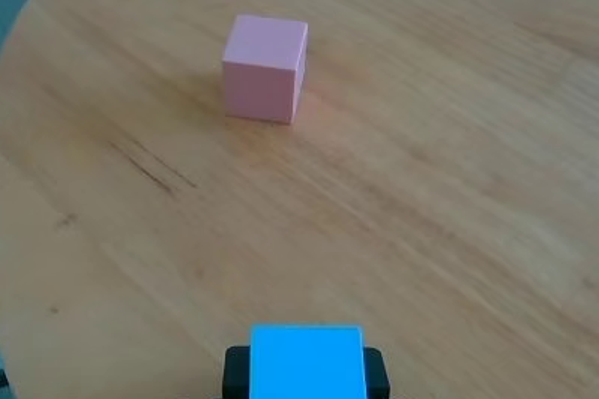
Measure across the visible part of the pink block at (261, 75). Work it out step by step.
True span ≈ 4.2 cm
Opposite edges: (255, 118), (270, 17)
Span in the image = √((270 − 255)² + (118 − 17)²) = 102 px
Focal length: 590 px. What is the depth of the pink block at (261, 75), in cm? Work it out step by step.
Distance from the camera = focal length × true span / span in the image = 590 × 4.2 / 102 = 24.3 cm
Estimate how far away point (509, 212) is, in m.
0.226
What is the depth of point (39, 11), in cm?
29.6
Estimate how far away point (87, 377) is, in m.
0.184
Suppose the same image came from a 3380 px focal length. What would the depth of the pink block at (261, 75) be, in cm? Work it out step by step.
Distance from the camera = focal length × true span / span in the image = 3380 × 4.2 / 102 = 139.2 cm
